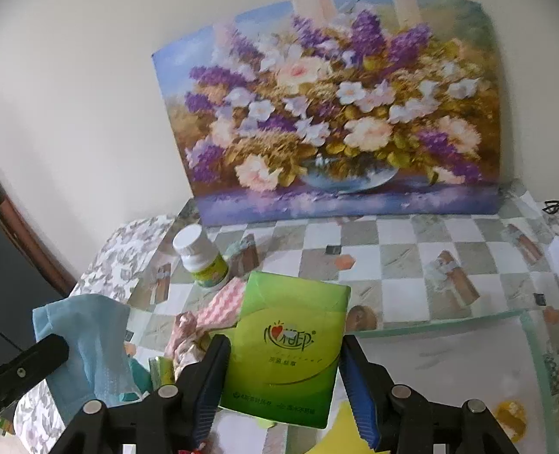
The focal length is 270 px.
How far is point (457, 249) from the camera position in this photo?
0.343 metres

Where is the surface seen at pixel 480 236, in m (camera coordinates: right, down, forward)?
(0.330, 0.001, 0.348)

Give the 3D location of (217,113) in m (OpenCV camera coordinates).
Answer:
(-0.109, -0.208, 0.442)

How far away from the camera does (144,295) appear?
435 millimetres

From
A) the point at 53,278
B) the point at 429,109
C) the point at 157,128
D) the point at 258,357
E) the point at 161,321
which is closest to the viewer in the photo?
the point at 258,357

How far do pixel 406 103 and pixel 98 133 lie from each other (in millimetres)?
724

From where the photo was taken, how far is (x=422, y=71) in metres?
0.321

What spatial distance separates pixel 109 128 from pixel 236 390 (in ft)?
2.368

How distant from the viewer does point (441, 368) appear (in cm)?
22.5

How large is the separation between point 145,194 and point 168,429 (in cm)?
72.5

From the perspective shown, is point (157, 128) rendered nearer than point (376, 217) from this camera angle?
No

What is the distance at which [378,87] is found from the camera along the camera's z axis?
355mm

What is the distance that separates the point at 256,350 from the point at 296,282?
1.30 inches

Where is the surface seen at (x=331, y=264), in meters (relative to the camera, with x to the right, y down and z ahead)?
(0.078, 0.056, 0.391)

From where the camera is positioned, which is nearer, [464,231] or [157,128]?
[464,231]

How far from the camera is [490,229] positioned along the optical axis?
35.4cm

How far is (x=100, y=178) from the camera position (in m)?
0.676

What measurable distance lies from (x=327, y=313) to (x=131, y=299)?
44.3 cm

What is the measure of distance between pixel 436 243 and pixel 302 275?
0.716 feet

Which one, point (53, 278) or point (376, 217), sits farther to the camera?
point (53, 278)

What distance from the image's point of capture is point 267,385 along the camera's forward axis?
0.292 ft

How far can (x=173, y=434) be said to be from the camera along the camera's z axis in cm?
5.4

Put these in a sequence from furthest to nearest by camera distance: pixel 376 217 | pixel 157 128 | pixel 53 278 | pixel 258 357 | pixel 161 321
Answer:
pixel 53 278 > pixel 157 128 > pixel 376 217 > pixel 161 321 > pixel 258 357
